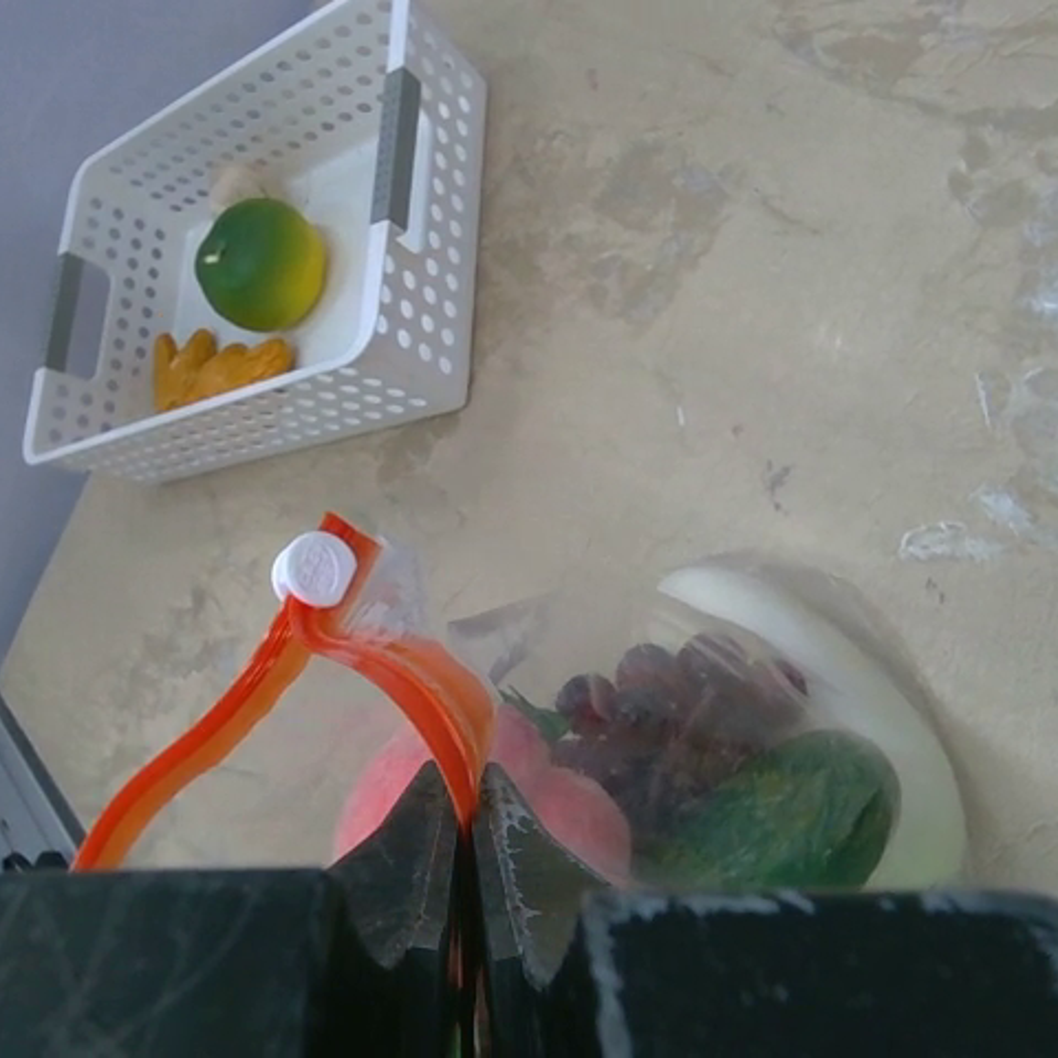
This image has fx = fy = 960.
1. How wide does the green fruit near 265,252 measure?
0.072m.
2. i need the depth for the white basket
0.545m.
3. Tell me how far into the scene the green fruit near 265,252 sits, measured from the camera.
0.534m.
